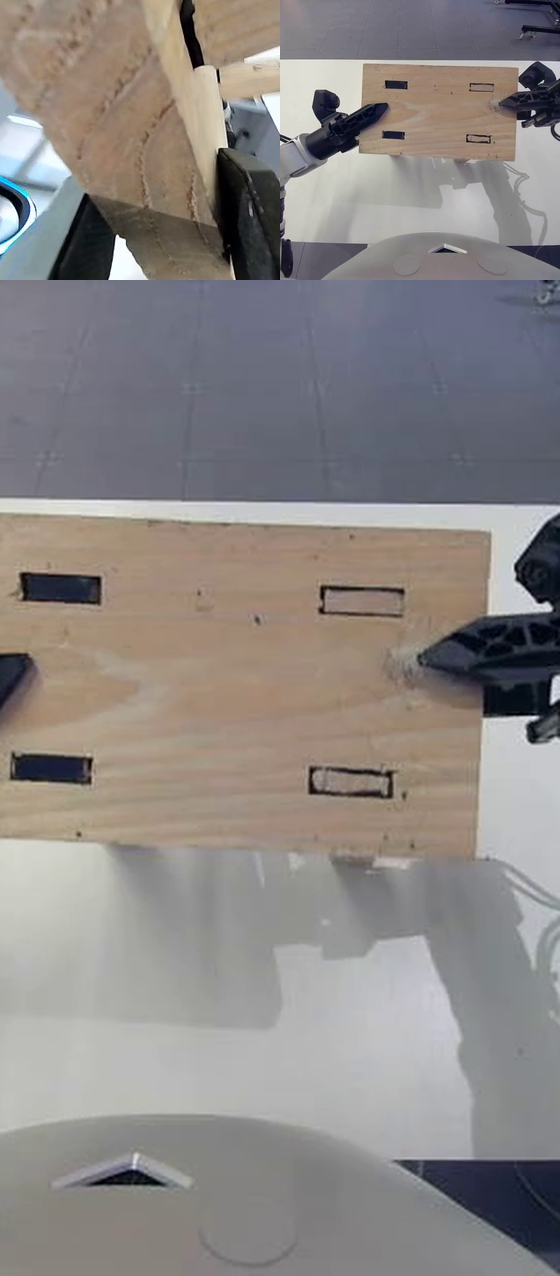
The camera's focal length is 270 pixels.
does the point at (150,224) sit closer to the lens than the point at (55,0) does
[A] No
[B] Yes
A
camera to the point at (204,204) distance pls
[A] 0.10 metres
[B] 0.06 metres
B
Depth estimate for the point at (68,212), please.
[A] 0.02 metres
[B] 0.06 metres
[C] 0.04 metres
B
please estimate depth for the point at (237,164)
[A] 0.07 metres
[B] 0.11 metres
A
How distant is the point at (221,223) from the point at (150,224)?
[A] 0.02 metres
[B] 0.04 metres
A
